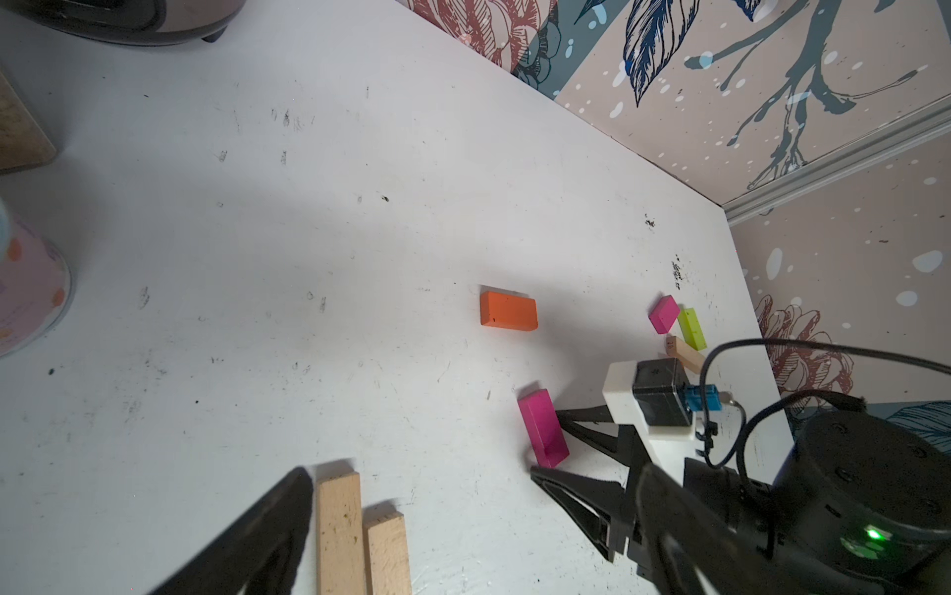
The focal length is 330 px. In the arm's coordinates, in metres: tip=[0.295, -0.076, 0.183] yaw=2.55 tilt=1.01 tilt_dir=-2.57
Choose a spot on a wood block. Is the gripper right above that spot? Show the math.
Wood block: at (342, 566)
Spot straight below the gripper: (339, 462)
Gap right in the image ≈ 0.008 m
Gap up in the image ≈ -0.053 m
Image right, in the arm's axes = (cos(yaw), sin(yaw)) = (cos(2.55), sin(2.55)) = (-0.830, 0.558)
Image up, in the arm's axes = (-sin(yaw), cos(yaw)) = (-0.558, -0.830)
Move = gap right × image right + gap up × image up = 0.008 × (-0.830, 0.558) + (-0.053) × (-0.558, -0.830) = (0.023, 0.048) m
New position = tip + move = (0.295, -0.076) + (0.023, 0.048) = (0.318, -0.028) m
Length of the move = √(0.023² + 0.048²) = 0.053 m
Lined up (within 0.02 m)? 0.053 ≥ 0.02, so no
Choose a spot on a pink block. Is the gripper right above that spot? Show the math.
Pink block: at (550, 447)
Spot straight below the gripper: (339, 462)
Gap right in the image ≈ 0.179 m
Gap up in the image ≈ 0.010 m
Image right, in the arm's axes = (cos(yaw), sin(yaw)) = (cos(2.55), sin(2.55)) = (-0.830, 0.558)
Image up, in the arm's axes = (-sin(yaw), cos(yaw)) = (-0.558, -0.830)
Move = gap right × image right + gap up × image up = 0.179 × (-0.830, 0.558) + 0.010 × (-0.558, -0.830) = (-0.154, 0.092) m
New position = tip + move = (0.295, -0.076) + (-0.154, 0.092) = (0.141, 0.016) m
Length of the move = √((-0.154)² + 0.092²) = 0.179 m
Lined up (within 0.02 m)? 0.179 ≥ 0.02, so no
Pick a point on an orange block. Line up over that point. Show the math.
Orange block: at (506, 311)
Spot straight below the gripper: (339, 462)
Gap right in the image ≈ 0.131 m
Gap up in the image ≈ 0.122 m
Image right, in the arm's axes = (cos(yaw), sin(yaw)) = (cos(2.55), sin(2.55)) = (-0.830, 0.558)
Image up, in the arm's axes = (-sin(yaw), cos(yaw)) = (-0.558, -0.830)
Move = gap right × image right + gap up × image up = 0.131 × (-0.830, 0.558) + 0.122 × (-0.558, -0.830) = (-0.177, -0.028) m
New position = tip + move = (0.295, -0.076) + (-0.177, -0.028) = (0.118, -0.104) m
Length of the move = √((-0.177)² + (-0.028)²) = 0.179 m
Lined up before the move (within 0.02 m)? 0.179 ≥ 0.02, so no
